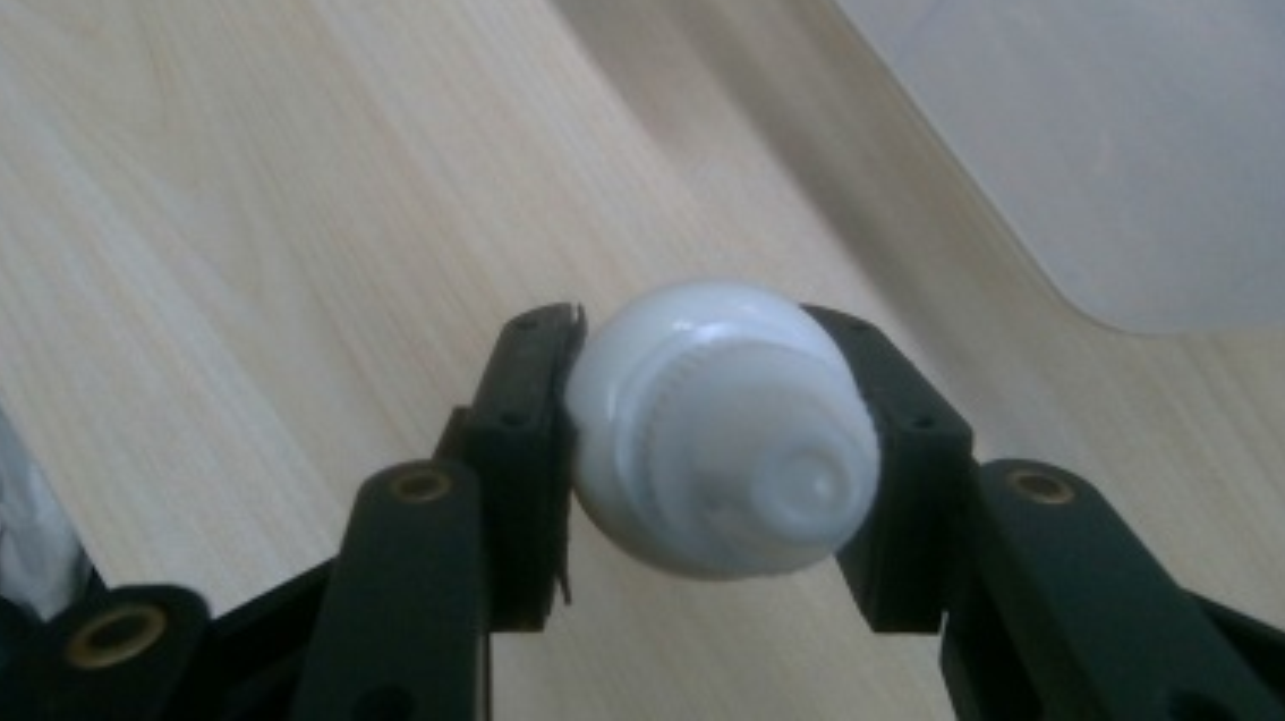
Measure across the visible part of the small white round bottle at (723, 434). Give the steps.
True size: about 3.2 cm
Edges: (710, 284), (736, 578)
Apparent size = sqrt((736 - 710)^2 + (578 - 284)^2) = 295 px
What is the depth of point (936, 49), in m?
0.18
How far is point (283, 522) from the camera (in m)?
0.17
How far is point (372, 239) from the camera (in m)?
0.17
